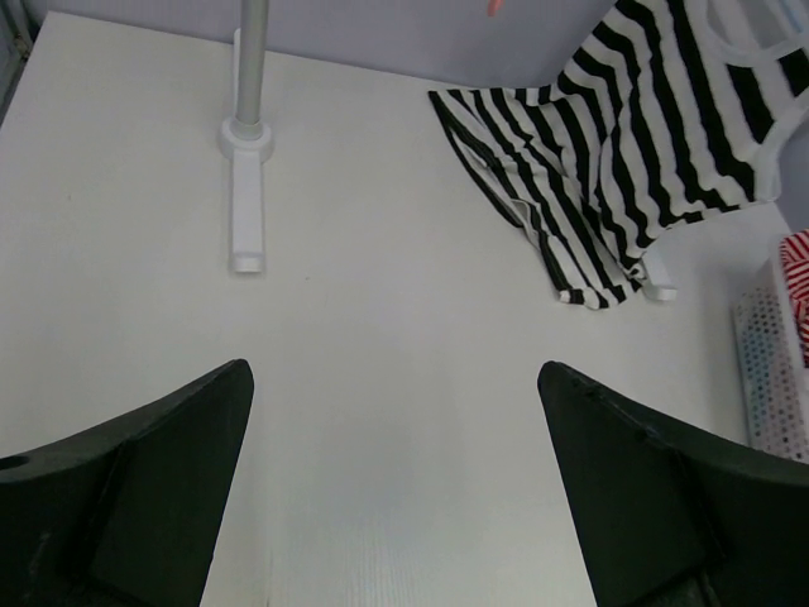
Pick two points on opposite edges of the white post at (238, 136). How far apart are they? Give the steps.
Actual size ≈ 5.5 cm
Edge pixels: (220, 136), (271, 136)
Size in the image = 271 - 220 = 51 px
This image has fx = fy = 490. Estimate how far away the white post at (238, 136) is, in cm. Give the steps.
Depth = focal length × actual size / size in the image = 490 × 5.5 / 51 = 52.8 cm
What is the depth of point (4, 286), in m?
0.434
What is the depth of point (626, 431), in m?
0.094
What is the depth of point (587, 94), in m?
0.680
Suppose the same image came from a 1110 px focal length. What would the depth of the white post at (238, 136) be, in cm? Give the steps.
Depth = focal length × actual size / size in the image = 1110 × 5.5 / 51 = 119.7 cm
